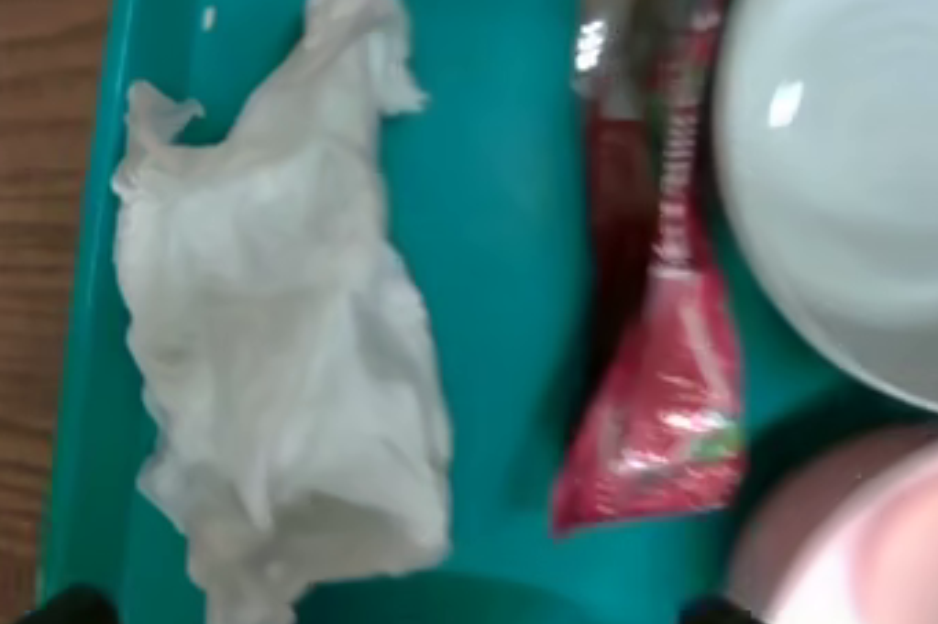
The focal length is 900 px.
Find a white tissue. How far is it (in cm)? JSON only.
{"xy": [279, 317], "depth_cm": 18.7}
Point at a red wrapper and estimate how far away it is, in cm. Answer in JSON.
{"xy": [653, 465], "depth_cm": 19.9}
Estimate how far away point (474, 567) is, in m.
0.221
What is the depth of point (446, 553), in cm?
22.1
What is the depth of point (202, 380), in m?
0.194
